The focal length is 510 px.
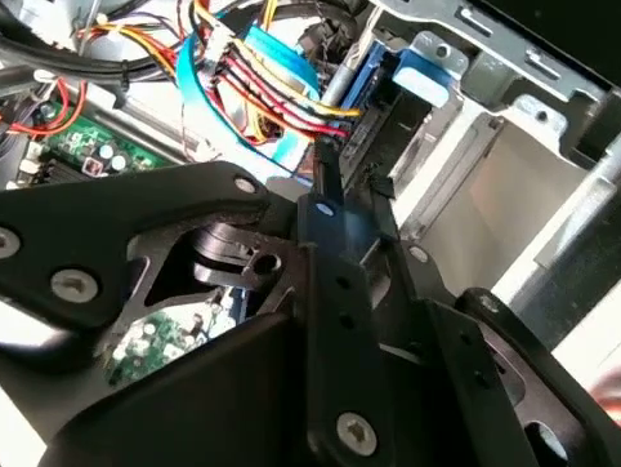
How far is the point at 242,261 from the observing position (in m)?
0.110

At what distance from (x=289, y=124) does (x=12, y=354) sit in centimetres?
10.9

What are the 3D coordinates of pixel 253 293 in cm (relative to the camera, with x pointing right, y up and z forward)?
(-1.3, -1.3, 11.4)

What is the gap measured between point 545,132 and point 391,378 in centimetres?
10.8

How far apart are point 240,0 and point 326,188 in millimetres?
144

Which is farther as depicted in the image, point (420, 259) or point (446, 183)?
point (446, 183)

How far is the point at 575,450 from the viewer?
91 millimetres

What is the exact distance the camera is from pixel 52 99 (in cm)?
31.8

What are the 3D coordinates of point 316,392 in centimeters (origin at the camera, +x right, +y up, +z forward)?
(0.1, -2.1, 6.7)

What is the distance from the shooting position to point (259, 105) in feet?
0.510

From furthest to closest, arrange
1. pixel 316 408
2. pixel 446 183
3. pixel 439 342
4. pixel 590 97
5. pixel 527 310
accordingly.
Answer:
pixel 446 183, pixel 527 310, pixel 590 97, pixel 439 342, pixel 316 408

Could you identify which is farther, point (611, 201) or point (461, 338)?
point (611, 201)

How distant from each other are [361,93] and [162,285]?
95 millimetres

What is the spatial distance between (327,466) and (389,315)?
5.6 centimetres

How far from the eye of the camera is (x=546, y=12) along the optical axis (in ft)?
0.420

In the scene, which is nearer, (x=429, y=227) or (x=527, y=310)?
(x=527, y=310)

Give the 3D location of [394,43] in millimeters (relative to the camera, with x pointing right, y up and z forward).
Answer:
(27, 61, 162)

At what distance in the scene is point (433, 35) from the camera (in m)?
0.147

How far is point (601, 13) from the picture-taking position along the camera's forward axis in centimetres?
12.7

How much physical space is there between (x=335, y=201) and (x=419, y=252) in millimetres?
25

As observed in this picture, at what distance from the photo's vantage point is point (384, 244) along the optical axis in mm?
131

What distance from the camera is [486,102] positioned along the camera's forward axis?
0.160 meters

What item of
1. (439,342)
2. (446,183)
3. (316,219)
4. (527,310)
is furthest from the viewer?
(446,183)
